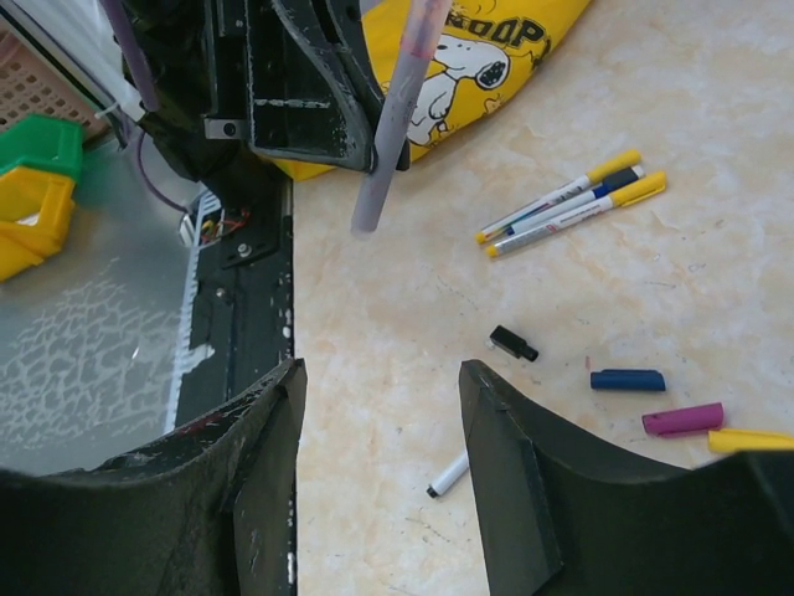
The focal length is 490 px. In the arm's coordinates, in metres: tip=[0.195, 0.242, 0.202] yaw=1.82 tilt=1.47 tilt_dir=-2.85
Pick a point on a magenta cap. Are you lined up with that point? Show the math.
Magenta cap: pixel (699, 419)
Where the gripper would land if lowered vertically: (499, 495)
Gap right in the picture: about 0.118 m
Gap up in the picture: about 0.029 m
Picture right, in the arm's axes = (cos(yaw), sin(yaw)) = (cos(1.82), sin(1.82)) = (-0.247, 0.969)
Picture up, in the arm's axes = (-sin(yaw), cos(yaw)) = (-0.969, -0.247)
Move = gap right * picture right + gap up * picture up = 0.118 * (-0.247, 0.969) + 0.029 * (-0.969, -0.247) = (-0.057, 0.107) m
Target = tip + move = (0.195, 0.242) + (-0.057, 0.107) = (0.138, 0.349) m
Length of the move = sqrt((-0.057)^2 + 0.107^2) = 0.121 m
Lined up (within 0.02 m)? 0.121 >= 0.02, so no
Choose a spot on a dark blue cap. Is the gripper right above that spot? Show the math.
Dark blue cap: pixel (613, 379)
Where the gripper would land if lowered vertically: (499, 495)
Gap right in the picture: about 0.080 m
Gap up in the picture: about 0.059 m
Picture right, in the arm's axes = (cos(yaw), sin(yaw)) = (cos(1.82), sin(1.82)) = (-0.247, 0.969)
Picture up, in the arm's axes = (-sin(yaw), cos(yaw)) = (-0.969, -0.247)
Move = gap right * picture right + gap up * picture up = 0.080 * (-0.247, 0.969) + 0.059 * (-0.969, -0.247) = (-0.077, 0.063) m
Target = tip + move = (0.195, 0.242) + (-0.077, 0.063) = (0.118, 0.305) m
Length of the move = sqrt((-0.077)^2 + 0.063^2) = 0.099 m
Lined up (within 0.02 m)? 0.099 >= 0.02, so no
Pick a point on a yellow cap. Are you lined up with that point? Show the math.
Yellow cap: pixel (651, 185)
Where the gripper would land if lowered vertically: (499, 495)
Gap right in the picture: about 0.139 m
Gap up in the picture: about 0.203 m
Picture right, in the arm's axes = (cos(yaw), sin(yaw)) = (cos(1.82), sin(1.82)) = (-0.247, 0.969)
Picture up, in the arm's axes = (-sin(yaw), cos(yaw)) = (-0.969, -0.247)
Move = gap right * picture right + gap up * picture up = 0.139 * (-0.247, 0.969) + 0.203 * (-0.969, -0.247) = (-0.231, 0.085) m
Target = tip + move = (0.195, 0.242) + (-0.231, 0.085) = (-0.036, 0.327) m
Length of the move = sqrt((-0.231)^2 + 0.085^2) = 0.246 m
Lined up (within 0.02 m)? 0.246 >= 0.02, so no
